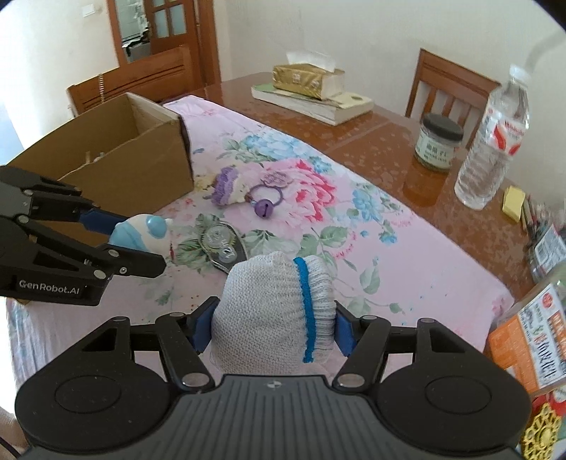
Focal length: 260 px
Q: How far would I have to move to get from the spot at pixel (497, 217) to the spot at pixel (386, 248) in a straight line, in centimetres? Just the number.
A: 23
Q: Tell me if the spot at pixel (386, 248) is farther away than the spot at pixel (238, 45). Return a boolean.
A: False
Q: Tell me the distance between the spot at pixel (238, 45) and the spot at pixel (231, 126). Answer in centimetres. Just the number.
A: 176
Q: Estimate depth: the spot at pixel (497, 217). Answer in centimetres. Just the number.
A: 29
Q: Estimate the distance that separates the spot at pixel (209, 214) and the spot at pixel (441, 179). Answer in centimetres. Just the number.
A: 35
